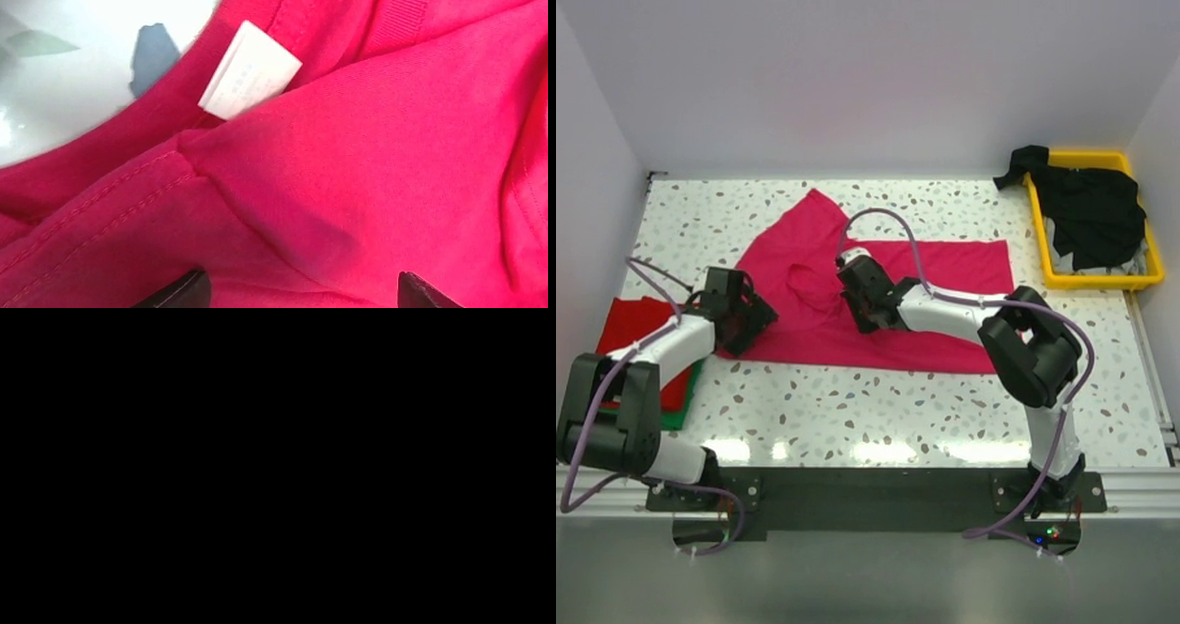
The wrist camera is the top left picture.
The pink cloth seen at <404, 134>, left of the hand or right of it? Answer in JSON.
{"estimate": "right"}

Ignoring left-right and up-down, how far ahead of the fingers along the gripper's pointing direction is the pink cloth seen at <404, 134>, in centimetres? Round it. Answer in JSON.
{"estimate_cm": 4}

